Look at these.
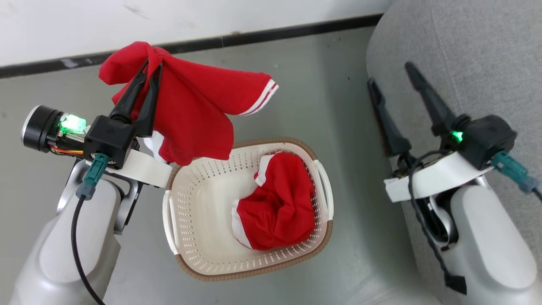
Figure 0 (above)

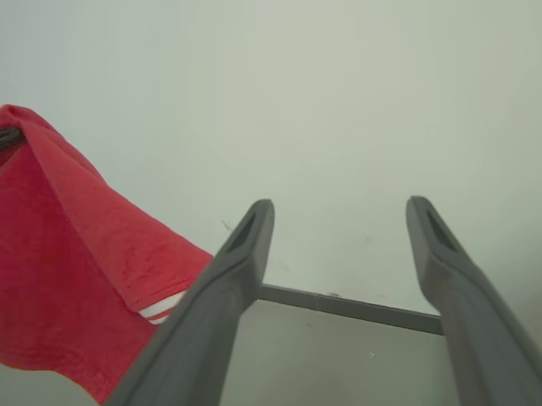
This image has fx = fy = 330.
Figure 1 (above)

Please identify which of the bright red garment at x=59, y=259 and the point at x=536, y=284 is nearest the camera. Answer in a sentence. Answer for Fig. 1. Comparing the bright red garment at x=59, y=259 with the point at x=536, y=284, the nearer to the camera is the bright red garment at x=59, y=259.
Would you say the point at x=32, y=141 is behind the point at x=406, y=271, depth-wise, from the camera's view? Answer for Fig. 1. no
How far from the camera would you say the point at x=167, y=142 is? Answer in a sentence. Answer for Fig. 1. The distance from the camera to the point at x=167, y=142 is 572 mm.
